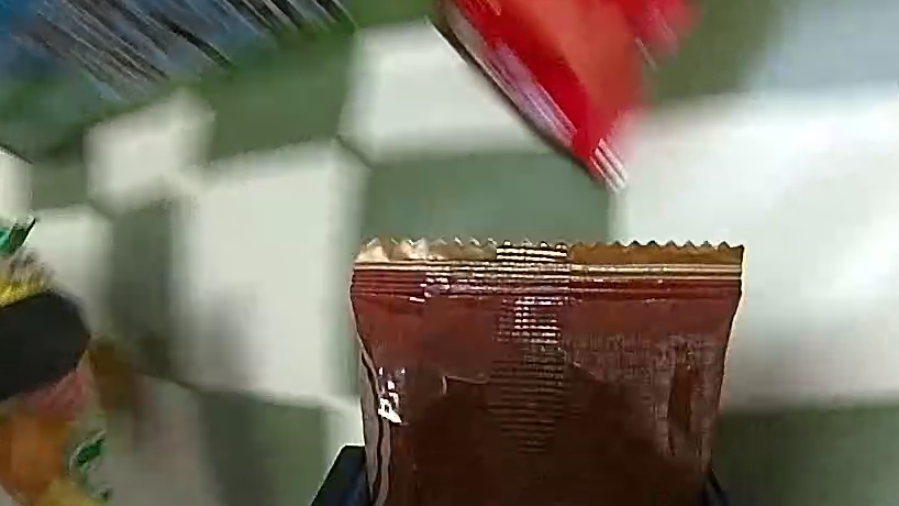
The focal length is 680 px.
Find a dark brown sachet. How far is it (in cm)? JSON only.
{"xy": [536, 474], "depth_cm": 10.2}
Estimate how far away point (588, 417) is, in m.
0.102
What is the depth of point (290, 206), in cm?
21.6
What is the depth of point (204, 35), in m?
0.205
